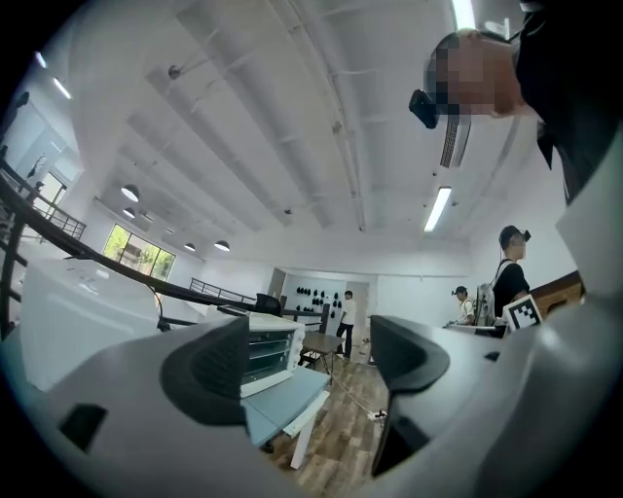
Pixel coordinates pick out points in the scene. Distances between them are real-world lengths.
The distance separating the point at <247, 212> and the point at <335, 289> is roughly 431 cm.
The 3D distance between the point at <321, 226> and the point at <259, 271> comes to 273 cm.
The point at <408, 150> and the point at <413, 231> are 236 cm apart.
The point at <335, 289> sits 552 cm from the camera.
